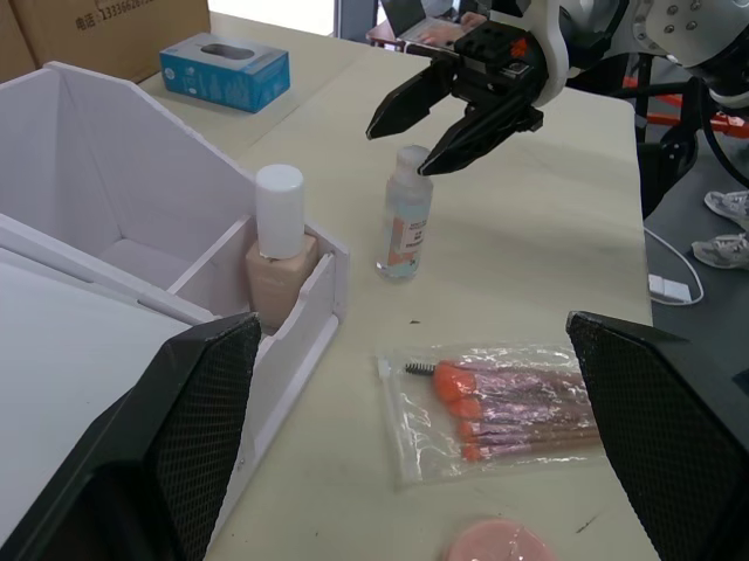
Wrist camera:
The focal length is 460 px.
(1) the white-capped bottle at column 410, row 189 how wide
A) 2.9 cm
B) 1.4 cm
Solution: A
(2) I want to know how far the white-capped bottle at column 410, row 189 is from the camera.
A) 29.4 cm
B) 18.8 cm
C) 46.2 cm
Solution: A
